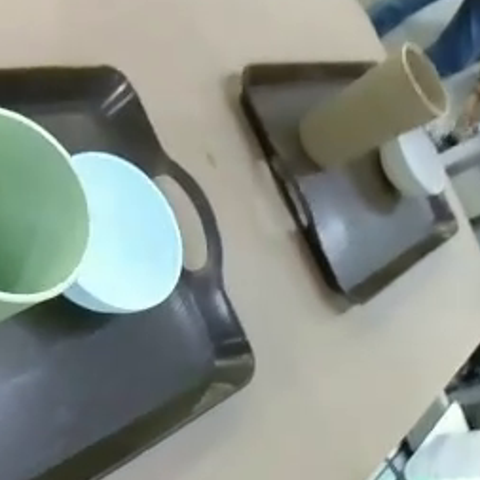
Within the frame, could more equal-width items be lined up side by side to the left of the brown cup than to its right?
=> yes
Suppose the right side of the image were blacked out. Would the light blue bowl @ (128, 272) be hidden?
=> no
